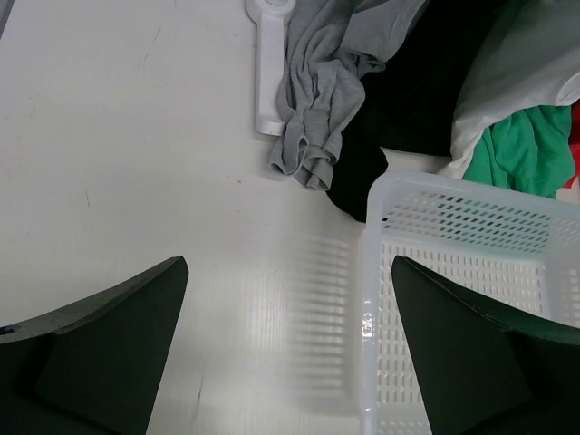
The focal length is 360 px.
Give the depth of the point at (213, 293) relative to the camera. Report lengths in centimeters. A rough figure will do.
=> The camera is 36 cm from the point at (213, 293).
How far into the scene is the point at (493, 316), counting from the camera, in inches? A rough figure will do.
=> I'd say 3 in.
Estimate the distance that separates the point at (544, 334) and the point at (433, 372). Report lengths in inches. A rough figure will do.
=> The distance is about 2 in.
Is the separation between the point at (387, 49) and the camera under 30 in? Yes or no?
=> Yes
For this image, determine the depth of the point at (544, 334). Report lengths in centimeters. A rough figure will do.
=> It's roughly 7 cm from the lens.
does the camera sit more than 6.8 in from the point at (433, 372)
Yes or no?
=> No
